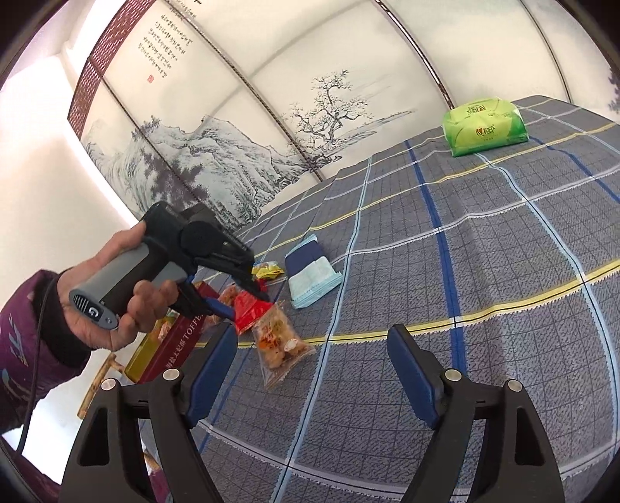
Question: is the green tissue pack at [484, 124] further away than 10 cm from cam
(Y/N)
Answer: Y

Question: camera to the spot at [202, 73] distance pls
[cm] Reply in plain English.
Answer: 57.9 cm, roughly.

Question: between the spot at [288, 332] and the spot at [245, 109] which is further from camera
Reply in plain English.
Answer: Farther: the spot at [245, 109]

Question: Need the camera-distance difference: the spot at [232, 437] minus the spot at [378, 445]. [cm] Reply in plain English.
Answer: 6.0 cm behind.

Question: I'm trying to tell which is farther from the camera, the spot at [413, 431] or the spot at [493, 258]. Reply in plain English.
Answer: Looks like the spot at [493, 258].

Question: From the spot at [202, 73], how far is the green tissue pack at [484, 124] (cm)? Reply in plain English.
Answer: Around 85.7 cm, point to point.

